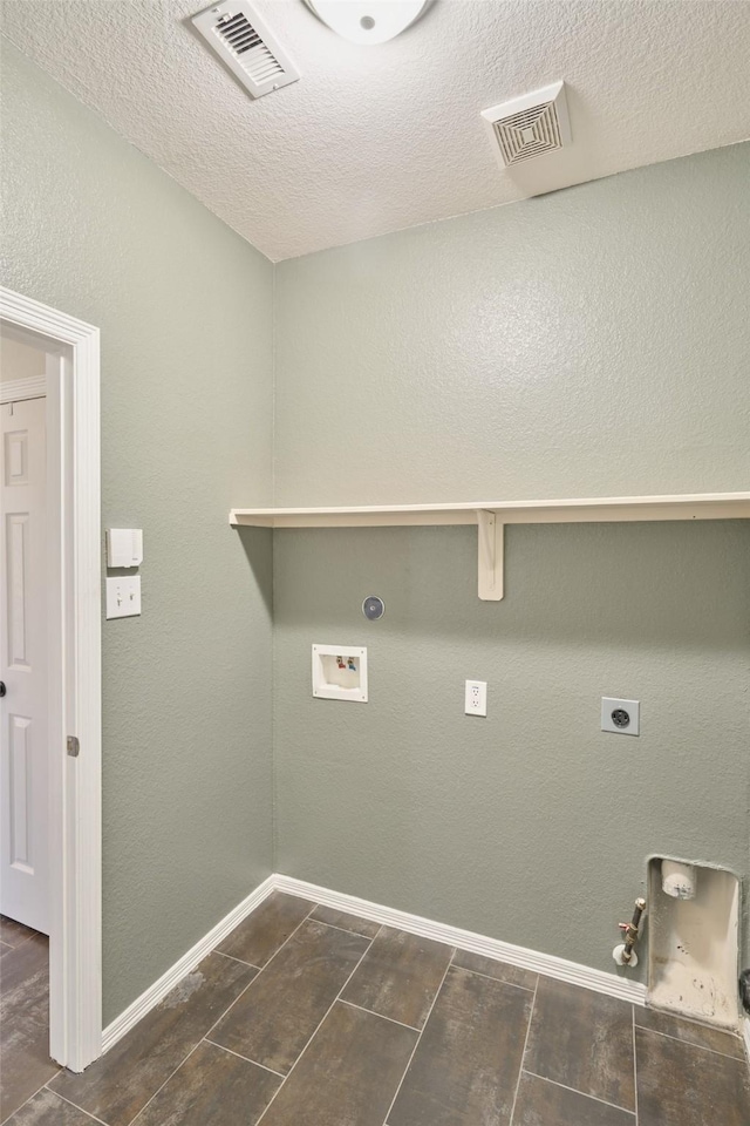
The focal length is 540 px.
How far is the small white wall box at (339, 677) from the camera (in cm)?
217.8
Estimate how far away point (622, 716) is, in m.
1.733
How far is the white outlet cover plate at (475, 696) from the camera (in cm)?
192.5
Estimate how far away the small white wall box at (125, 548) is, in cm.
157.4
